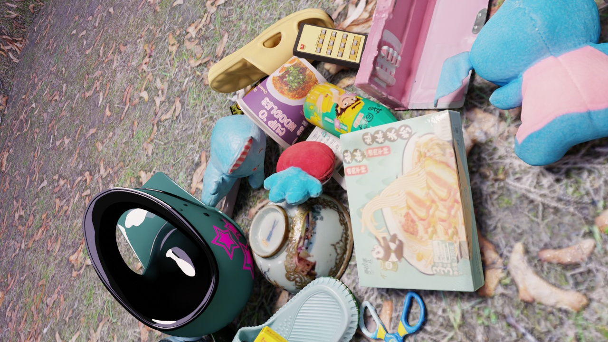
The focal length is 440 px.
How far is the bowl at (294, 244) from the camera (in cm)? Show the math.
Endpoints: (249, 244), (353, 244)
Actual size: about 14.8 cm
Size in the image = 353 - 249 = 104 px
Distance = focal length * actual size / size in the image = 440 * 14.8 / 104 = 62.6 cm
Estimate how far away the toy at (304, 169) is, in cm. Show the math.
Endpoints: (266, 178), (330, 178)
Actual size: about 9.0 cm
Size in the image = 330 - 266 = 64 px
Distance = focal length * actual size / size in the image = 440 * 9.0 / 64 = 61.9 cm
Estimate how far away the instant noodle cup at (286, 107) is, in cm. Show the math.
Endpoints: (313, 66), (259, 127)
Actual size: about 13.2 cm
Size in the image = sqrt((313 - 259)^2 + (127 - 66)^2) = 81 px
Distance = focal length * actual size / size in the image = 440 * 13.2 / 81 = 71.7 cm
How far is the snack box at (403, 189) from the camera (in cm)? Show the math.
Endpoints: (398, 120), (423, 290)
Actual size: about 20.1 cm
Size in the image = sqrt((423 - 398)^2 + (290 - 120)^2) = 172 px
Distance = focal length * actual size / size in the image = 440 * 20.1 / 172 = 51.4 cm
